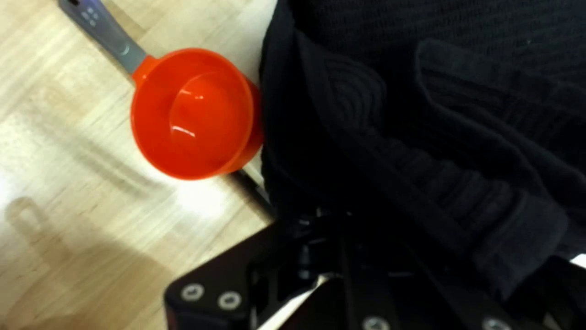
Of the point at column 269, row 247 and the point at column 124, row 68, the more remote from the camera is the point at column 124, row 68.
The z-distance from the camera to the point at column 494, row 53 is 0.193 m.
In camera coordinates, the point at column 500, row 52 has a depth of 0.194 m.
